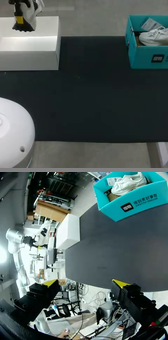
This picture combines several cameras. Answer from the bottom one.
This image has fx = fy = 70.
What's the length of the vector from pixel <37, 232> to the teal shoebox near <137, 203> (millimetres)? No need to be exact. Reply in plain English. Around 751 mm, point to point.
Estimate the distance from the camera to the teal shoebox near <137, 203>. Use millimetres. No need to be exact. Reply in plain English. Roughly 207 mm from the viewpoint.
Pixel <106, 219> or pixel <72, 310>, which one's closer? Reply in plain English. It's pixel <106, 219>.
Report the depth difference of pixel <78, 301> with respect to pixel <97, 243>. Use millimetres. No need to be exact. Reply in plain English. Roughly 1401 mm farther from the camera.
Depth to pixel <88, 267>, please. Use millimetres. No need to be exact. Reply in plain English. 593 mm, roughly.
the depth at pixel <37, 232> (millimetres)? No need to be exact. Reply in plain English. Close to 555 mm.
I want to know how far pixel <100, 215> is from the camera. Use millimetres. No need to be exact. Reply in plain English. The camera is 511 mm from pixel <100, 215>.
